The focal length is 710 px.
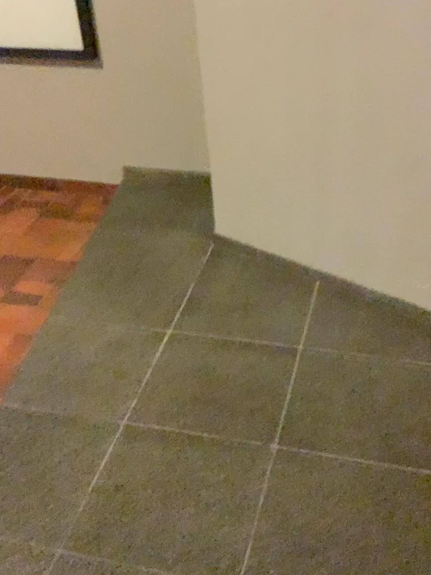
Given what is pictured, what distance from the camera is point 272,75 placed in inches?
115

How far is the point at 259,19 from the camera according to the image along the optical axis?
2.81 metres

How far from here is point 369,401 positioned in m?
2.69

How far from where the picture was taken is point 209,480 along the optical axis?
2435mm

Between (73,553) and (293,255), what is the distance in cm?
170

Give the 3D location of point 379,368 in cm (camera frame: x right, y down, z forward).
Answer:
(65, 32, 283)

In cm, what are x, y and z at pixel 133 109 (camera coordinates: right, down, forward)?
(-47, -103, 409)

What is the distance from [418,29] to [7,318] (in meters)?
2.29

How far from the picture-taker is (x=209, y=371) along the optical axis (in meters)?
2.88

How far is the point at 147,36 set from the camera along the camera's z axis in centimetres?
380

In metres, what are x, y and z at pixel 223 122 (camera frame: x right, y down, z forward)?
(0.04, -0.75, 3.21)

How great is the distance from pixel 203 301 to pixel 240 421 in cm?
76

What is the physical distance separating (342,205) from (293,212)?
279 millimetres

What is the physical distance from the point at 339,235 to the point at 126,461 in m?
1.35

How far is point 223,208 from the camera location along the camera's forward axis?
3.51m

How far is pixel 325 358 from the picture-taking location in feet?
9.50

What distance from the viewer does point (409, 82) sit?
2550 mm

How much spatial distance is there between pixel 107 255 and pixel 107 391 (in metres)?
0.99
